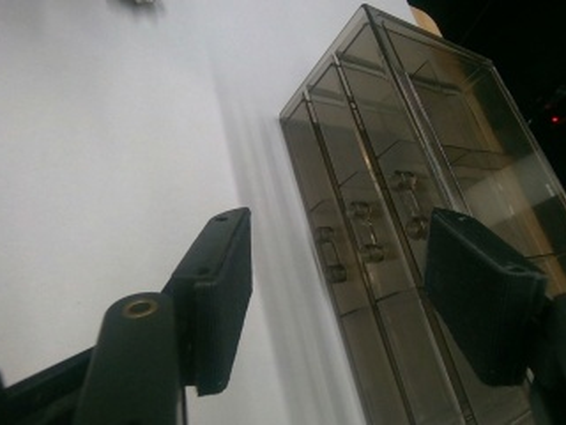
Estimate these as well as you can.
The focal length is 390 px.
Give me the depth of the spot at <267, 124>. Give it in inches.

11.2 inches

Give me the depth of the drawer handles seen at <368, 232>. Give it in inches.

8.4 inches

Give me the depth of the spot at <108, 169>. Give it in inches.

8.2 inches

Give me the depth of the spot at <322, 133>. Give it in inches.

9.7 inches

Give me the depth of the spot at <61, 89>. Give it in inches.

8.4 inches

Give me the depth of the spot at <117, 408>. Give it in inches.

1.8 inches

